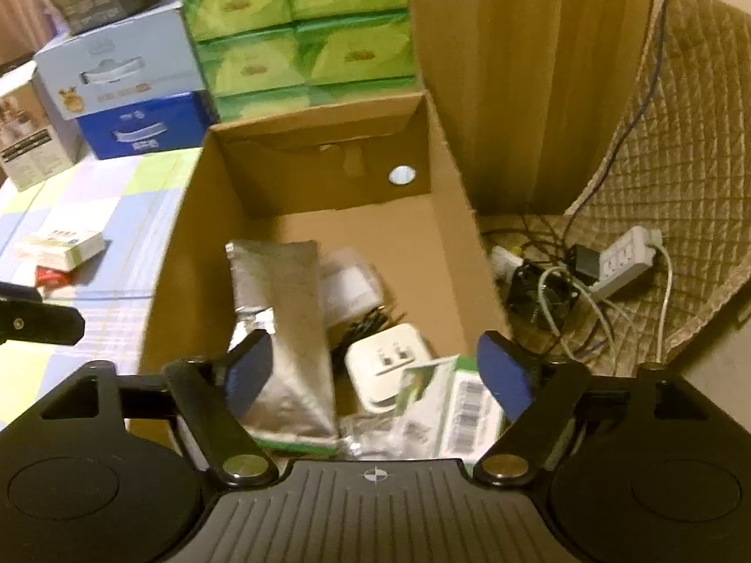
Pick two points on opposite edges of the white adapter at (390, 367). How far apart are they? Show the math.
True size ≈ 6.4 cm
Endpoints: (351, 384), (430, 351)
Apparent size = √((430 - 351)² + (384 - 351)²) = 86 px
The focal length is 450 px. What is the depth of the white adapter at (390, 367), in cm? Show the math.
Depth = focal length × true size / apparent size = 450 × 6.4 / 86 = 33.5 cm
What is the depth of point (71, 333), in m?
0.18
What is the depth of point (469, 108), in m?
0.82
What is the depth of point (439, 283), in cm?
40.8
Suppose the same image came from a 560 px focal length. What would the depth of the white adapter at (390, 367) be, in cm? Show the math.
Depth = focal length × true size / apparent size = 560 × 6.4 / 86 = 41.7 cm
